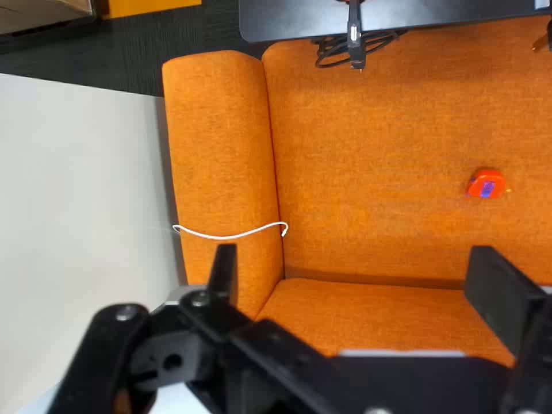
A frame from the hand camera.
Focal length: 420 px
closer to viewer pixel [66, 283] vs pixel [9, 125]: pixel [9, 125]
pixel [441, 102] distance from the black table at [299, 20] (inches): 13
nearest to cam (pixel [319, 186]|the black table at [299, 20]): black table at [299, 20]
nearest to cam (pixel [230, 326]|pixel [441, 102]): pixel [230, 326]
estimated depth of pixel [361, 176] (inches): 37
